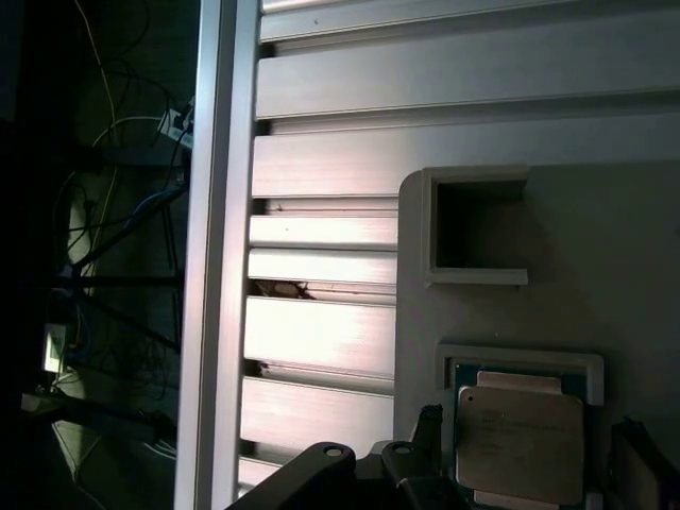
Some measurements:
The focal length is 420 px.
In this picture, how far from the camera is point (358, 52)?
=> About 8.5 inches from the camera.
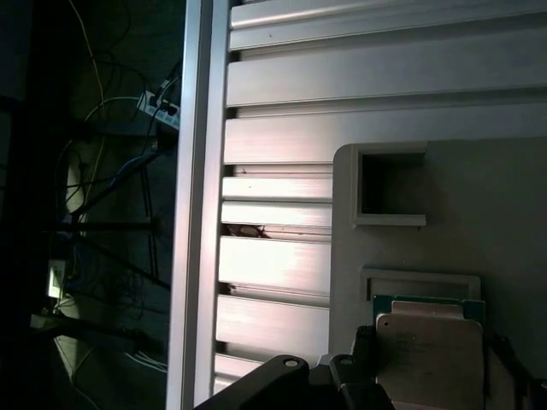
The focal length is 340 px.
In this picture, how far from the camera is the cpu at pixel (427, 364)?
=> About 5.2 inches from the camera.
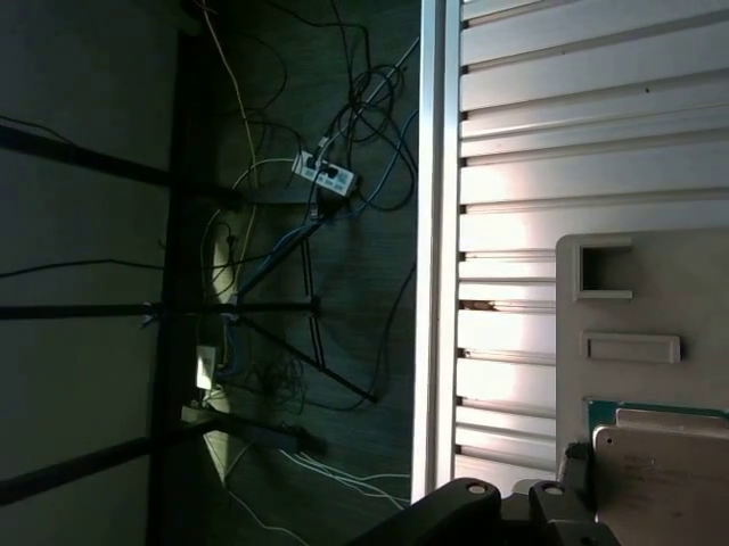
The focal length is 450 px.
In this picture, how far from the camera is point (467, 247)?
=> About 13.9 inches from the camera.
